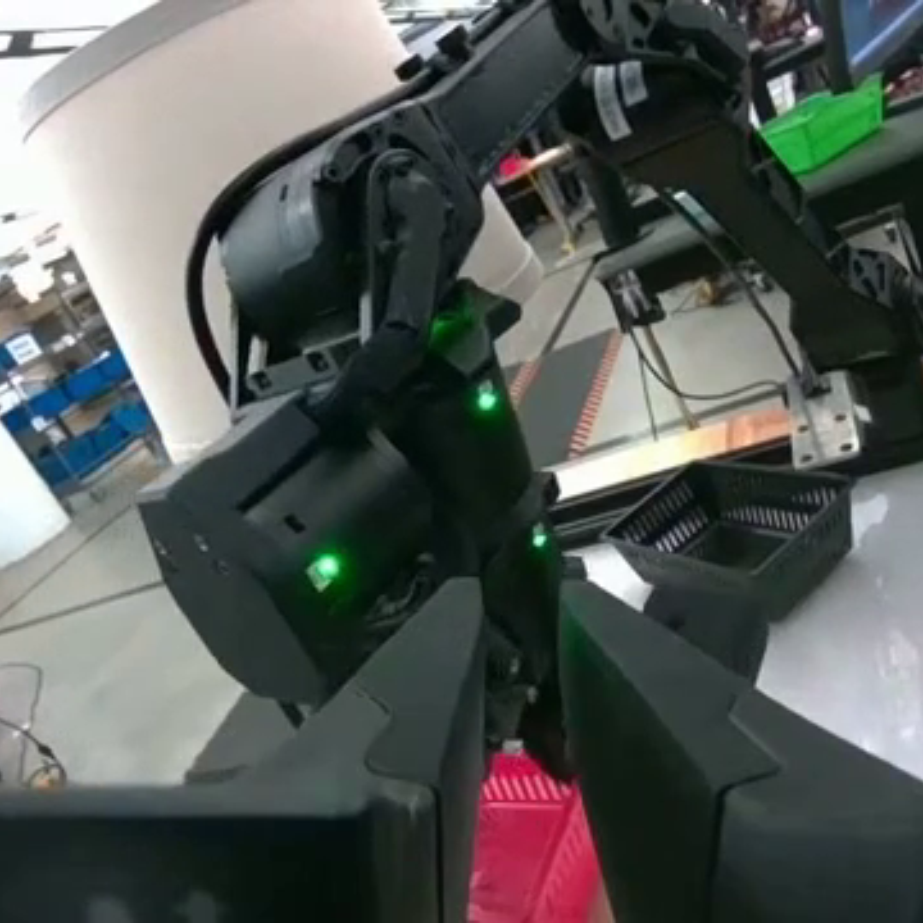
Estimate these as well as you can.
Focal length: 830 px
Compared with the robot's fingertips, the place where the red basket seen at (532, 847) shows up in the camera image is lower.
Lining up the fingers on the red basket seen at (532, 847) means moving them 1 inch right and 10 inches down.
